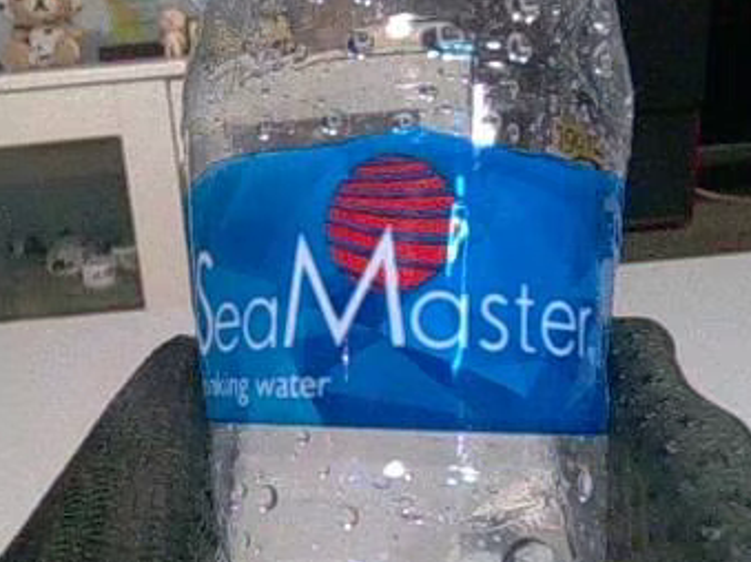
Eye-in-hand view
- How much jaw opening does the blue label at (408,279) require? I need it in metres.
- Around 0.026 m, I'd say.
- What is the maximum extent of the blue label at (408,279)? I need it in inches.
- Probably 1.6 in.
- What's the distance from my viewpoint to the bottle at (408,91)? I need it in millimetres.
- I'd estimate 81 mm.
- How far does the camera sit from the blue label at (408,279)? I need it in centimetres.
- Somewhere near 7.7 cm.
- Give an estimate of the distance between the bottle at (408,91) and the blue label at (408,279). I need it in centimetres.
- Roughly 1.8 cm.
